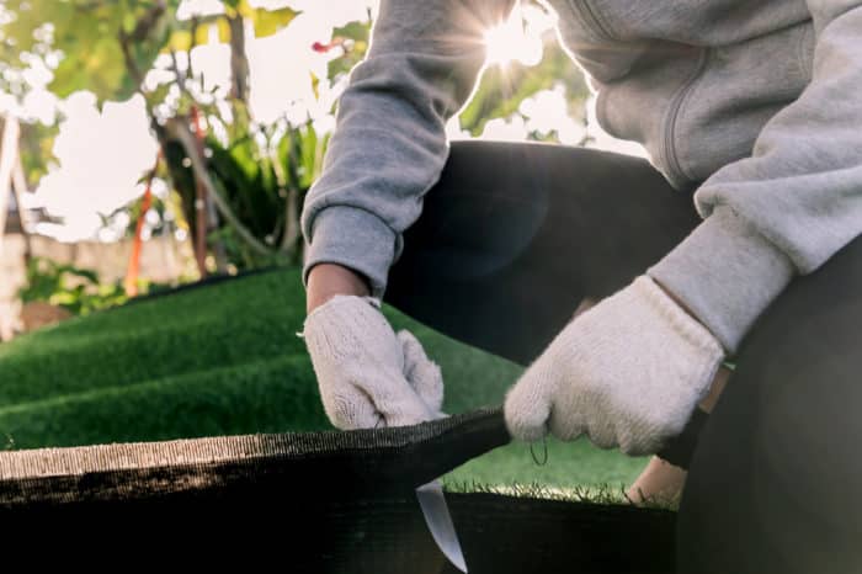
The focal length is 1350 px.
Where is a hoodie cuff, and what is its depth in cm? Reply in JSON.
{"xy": [725, 275], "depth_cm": 83.7}
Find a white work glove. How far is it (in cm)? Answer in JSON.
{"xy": [618, 375], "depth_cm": 83.4}
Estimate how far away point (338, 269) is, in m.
1.069
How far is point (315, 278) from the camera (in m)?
1.077
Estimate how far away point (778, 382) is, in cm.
80.6
